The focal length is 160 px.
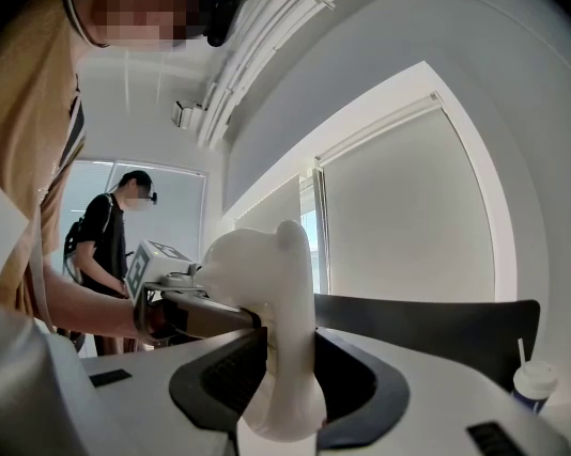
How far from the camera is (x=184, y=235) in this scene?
5.466 ft

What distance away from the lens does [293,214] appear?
41.20 inches

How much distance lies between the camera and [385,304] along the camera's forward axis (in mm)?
339

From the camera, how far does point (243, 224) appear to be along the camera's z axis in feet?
5.72

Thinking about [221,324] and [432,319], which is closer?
[221,324]

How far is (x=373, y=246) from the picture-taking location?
2.083 ft

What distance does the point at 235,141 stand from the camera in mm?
2026

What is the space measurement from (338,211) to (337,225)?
0.07 meters

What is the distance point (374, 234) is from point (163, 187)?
2145 mm

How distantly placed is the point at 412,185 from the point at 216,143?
228.5 centimetres

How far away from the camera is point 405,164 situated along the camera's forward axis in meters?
0.56

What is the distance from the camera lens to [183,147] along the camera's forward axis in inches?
73.85

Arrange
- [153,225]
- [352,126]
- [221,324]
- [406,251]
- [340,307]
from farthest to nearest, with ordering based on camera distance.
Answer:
[153,225]
[352,126]
[406,251]
[340,307]
[221,324]

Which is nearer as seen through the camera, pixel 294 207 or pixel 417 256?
pixel 417 256

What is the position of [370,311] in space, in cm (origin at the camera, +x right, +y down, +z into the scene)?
(23.0, 22.1, 36.8)

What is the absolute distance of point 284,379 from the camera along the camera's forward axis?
0.08m

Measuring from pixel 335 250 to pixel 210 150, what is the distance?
86.68 inches

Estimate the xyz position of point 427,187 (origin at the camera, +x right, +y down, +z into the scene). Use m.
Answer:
(0.525, -0.167, 0.485)

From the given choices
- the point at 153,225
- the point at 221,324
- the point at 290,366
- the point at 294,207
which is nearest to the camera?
the point at 290,366

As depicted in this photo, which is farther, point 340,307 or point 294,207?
point 294,207

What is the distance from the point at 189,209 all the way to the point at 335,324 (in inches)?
75.57

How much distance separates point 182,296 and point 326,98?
3.242 ft

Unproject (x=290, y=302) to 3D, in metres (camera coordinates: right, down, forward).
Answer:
(0.003, 0.046, 0.093)
